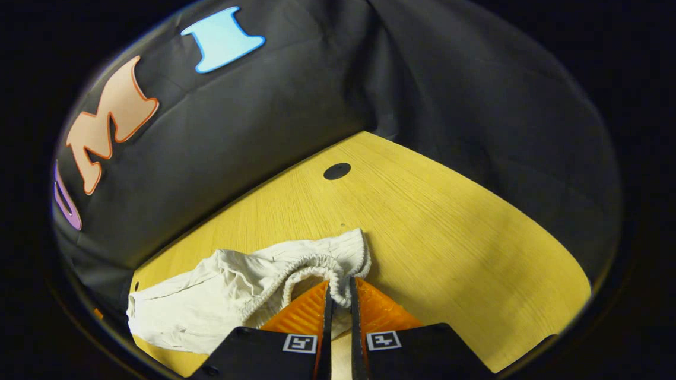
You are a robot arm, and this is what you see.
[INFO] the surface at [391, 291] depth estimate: 16.4 cm
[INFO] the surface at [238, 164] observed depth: 40.4 cm
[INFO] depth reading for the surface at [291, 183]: 42.1 cm
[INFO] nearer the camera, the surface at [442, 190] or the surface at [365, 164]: the surface at [442, 190]
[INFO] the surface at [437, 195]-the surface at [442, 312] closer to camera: the surface at [442, 312]
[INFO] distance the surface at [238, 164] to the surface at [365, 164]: 29.3 cm
